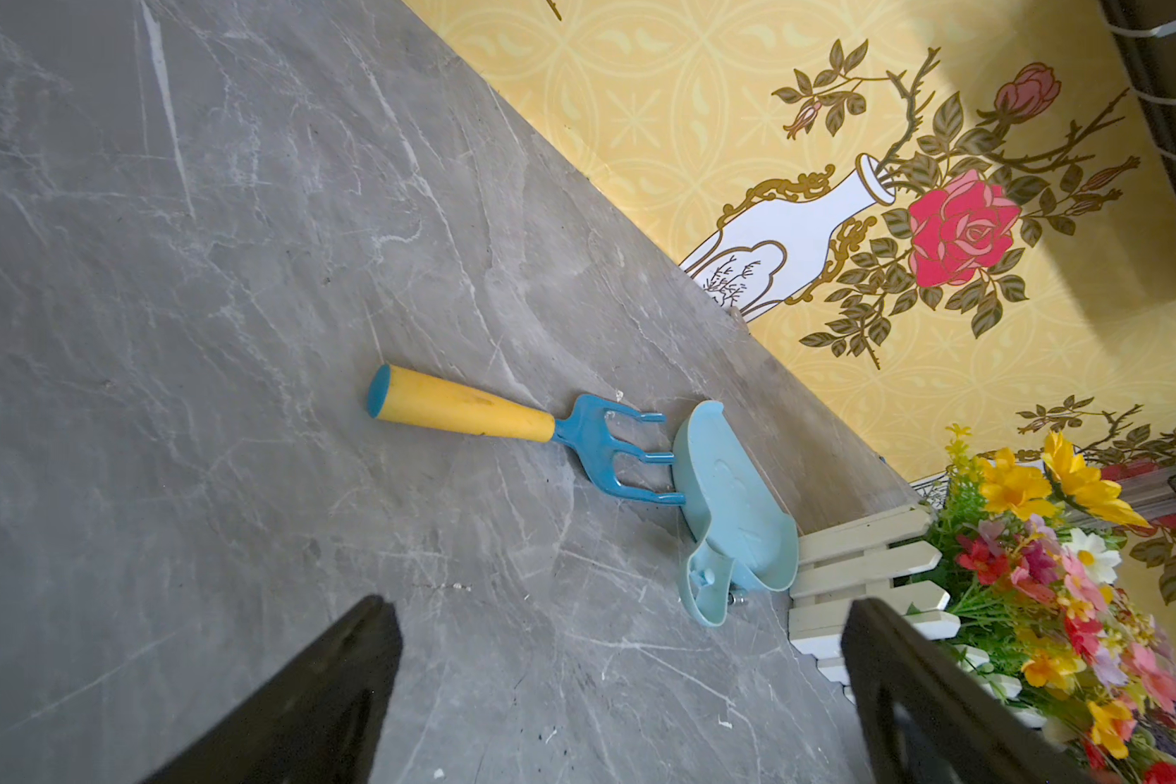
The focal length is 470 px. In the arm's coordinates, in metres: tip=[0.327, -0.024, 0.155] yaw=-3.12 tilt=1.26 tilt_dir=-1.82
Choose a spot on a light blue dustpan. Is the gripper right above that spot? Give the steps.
Light blue dustpan: at (744, 531)
Spot straight below the gripper: (364, 694)
Error right in the picture ~ 0.269 m
Error up in the picture ~ 0.124 m
Picture right, in the arm's axes = (cos(yaw), sin(yaw)) = (cos(-3.12), sin(-3.12)) = (-1.000, -0.022)
Picture up, in the arm's axes = (-sin(yaw), cos(yaw)) = (0.022, -1.000)
Move = error right * picture right + error up * picture up = 0.269 * (-1.000, -0.022) + 0.124 * (0.022, -1.000) = (-0.266, -0.130) m
Goal = tip + move = (0.327, -0.024) + (-0.266, -0.130) = (0.061, -0.154) m
Distance to move = sqrt((-0.266)**2 + (-0.130)**2) = 0.296 m
Lined up (within 0.02 m)? 0.296 >= 0.02, so no
